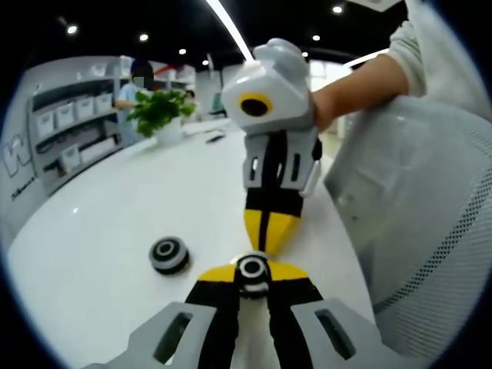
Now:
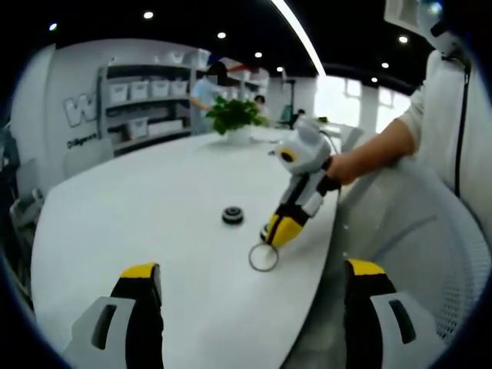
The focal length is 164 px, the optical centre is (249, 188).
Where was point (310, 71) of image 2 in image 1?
[237, 58]
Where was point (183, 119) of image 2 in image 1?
[114, 136]
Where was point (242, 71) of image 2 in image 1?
[167, 72]
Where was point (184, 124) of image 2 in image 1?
[116, 141]
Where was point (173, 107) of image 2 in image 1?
[102, 125]
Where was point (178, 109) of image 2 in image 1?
[107, 126]
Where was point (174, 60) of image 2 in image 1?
[97, 73]
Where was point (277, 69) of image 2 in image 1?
[202, 63]
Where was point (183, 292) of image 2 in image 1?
out of view
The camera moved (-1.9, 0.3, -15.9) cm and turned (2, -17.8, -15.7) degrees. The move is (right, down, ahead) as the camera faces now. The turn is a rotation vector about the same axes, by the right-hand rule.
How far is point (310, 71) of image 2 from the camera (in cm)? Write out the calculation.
Match in image 1: (237, 58)
Lens distortion: too large to triangulate
Depth ≈ 408.9 cm
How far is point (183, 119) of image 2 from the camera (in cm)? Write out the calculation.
Match in image 1: (114, 136)
Lens distortion: too large to triangulate
Depth ≈ 273.0 cm
